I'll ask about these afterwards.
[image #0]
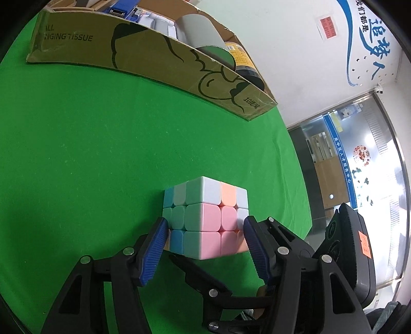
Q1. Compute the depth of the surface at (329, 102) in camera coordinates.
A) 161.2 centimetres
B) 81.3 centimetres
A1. A) 161.2 centimetres

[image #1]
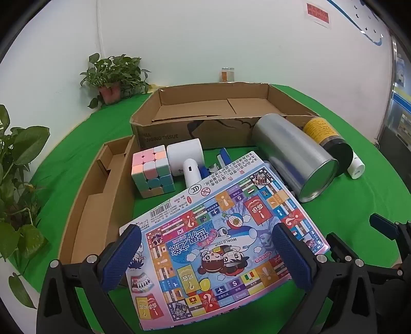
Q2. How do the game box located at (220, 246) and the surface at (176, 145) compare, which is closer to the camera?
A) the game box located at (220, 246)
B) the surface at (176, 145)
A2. A) the game box located at (220, 246)

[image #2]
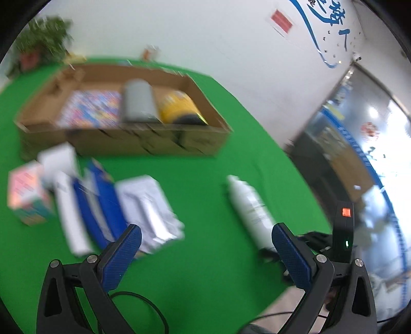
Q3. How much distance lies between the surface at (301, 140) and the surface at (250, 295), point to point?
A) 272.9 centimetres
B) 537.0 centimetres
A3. A) 272.9 centimetres

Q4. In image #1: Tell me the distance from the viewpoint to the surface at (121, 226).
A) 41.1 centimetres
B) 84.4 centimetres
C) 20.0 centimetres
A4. C) 20.0 centimetres

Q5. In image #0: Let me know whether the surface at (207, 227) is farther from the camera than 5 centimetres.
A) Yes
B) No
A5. A) Yes

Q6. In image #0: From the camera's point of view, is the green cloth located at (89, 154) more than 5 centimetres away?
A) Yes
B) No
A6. A) Yes

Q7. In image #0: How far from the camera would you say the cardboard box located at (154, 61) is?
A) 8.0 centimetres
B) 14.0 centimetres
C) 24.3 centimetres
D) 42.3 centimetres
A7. B) 14.0 centimetres

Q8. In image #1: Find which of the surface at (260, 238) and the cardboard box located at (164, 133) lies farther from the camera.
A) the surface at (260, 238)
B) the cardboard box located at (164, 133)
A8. B) the cardboard box located at (164, 133)

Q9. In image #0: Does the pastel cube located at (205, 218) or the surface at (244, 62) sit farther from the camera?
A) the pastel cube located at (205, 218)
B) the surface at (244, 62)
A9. B) the surface at (244, 62)

